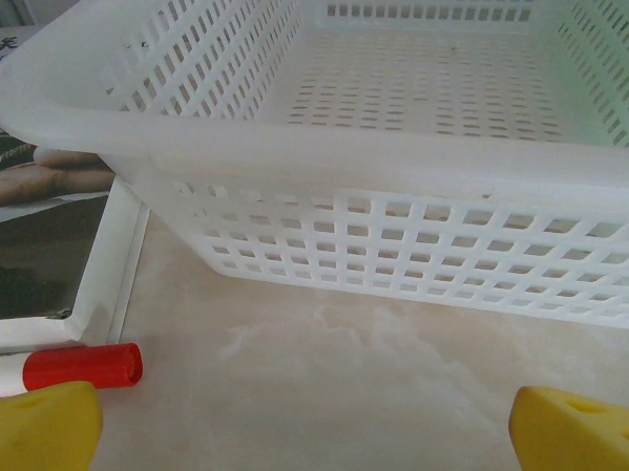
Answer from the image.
Would the NumPy slice img[:, img.shape[1] // 2:] include the book at (59,226)?

no

What sign is the book at (59,226)'s horizontal offset from centre if leftward counts as positive, positive or negative?

positive

